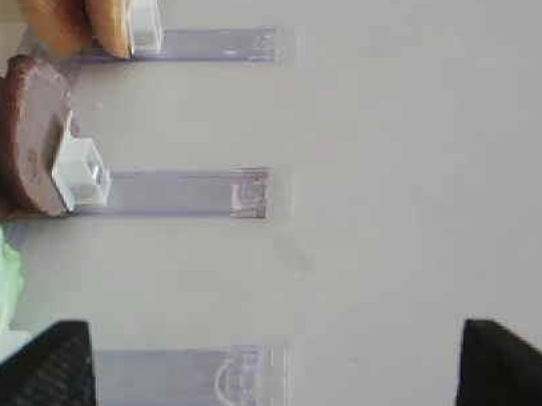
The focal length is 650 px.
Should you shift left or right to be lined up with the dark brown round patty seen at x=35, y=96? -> Left, as far as I can tell.
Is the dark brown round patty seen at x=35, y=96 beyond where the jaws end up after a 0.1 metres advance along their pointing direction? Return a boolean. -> True
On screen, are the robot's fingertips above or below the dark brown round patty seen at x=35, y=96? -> In the picture, the robot's fingertips are below the dark brown round patty seen at x=35, y=96.
